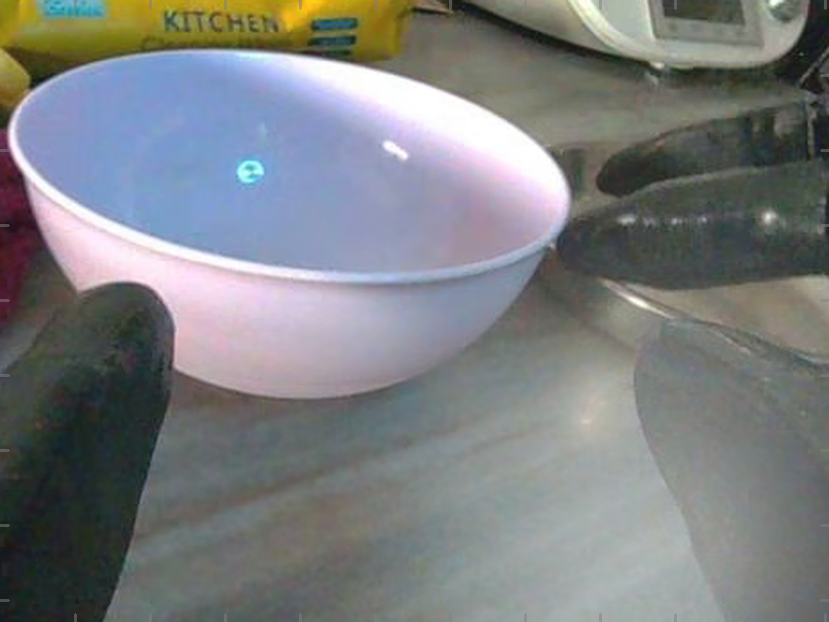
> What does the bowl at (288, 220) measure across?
10.9 cm
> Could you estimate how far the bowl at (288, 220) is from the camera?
23.8 cm
